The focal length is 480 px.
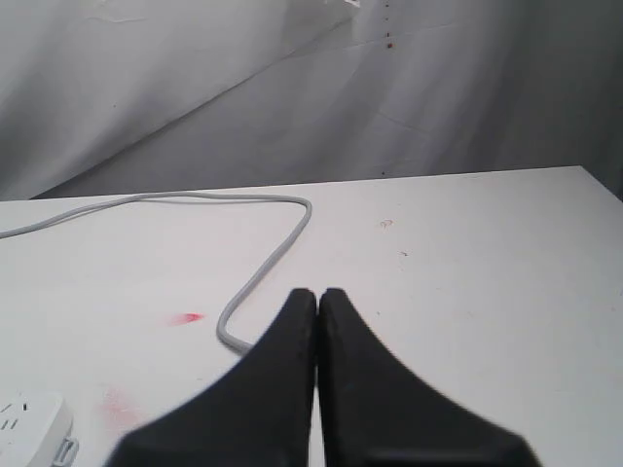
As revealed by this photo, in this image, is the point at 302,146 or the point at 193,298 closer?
the point at 193,298

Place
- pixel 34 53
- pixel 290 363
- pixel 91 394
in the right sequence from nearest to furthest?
pixel 290 363
pixel 91 394
pixel 34 53

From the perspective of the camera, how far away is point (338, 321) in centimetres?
9.7

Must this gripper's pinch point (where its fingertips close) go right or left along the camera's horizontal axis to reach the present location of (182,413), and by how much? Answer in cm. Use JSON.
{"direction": "left", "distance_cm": 1.8}

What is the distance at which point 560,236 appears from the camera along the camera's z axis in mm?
520

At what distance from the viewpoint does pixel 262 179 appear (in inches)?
39.44

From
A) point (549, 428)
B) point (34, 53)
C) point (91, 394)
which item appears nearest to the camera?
point (549, 428)

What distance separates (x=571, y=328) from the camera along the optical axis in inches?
15.58

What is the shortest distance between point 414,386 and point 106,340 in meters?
0.420

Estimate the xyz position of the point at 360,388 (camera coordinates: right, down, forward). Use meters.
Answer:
(0.007, 0.026, 0.072)

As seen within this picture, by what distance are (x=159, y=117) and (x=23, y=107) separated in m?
0.254

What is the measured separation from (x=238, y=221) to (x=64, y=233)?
22.9 cm

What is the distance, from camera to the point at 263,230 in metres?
0.589

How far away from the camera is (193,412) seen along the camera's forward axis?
0.063 m

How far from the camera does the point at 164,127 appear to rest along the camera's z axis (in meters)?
0.955

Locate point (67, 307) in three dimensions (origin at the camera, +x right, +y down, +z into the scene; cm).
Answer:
(-24.1, 9.5, 48.1)

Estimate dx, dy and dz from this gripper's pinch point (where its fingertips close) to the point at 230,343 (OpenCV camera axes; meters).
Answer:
(-0.070, 0.078, 0.289)

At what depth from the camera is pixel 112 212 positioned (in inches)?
26.39

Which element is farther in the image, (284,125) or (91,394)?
(284,125)

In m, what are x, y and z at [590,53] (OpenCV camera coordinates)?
(0.511, -0.290, 0.885)

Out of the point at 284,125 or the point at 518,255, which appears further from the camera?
the point at 284,125

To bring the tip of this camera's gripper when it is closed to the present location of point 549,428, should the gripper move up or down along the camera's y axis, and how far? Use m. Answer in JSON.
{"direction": "down", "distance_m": 0.108}

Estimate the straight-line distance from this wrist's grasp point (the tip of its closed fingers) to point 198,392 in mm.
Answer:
281

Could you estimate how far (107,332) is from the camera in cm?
44.2

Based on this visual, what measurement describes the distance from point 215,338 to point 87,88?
69.2cm

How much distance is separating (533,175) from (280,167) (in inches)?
19.50

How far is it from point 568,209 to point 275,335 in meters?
0.571
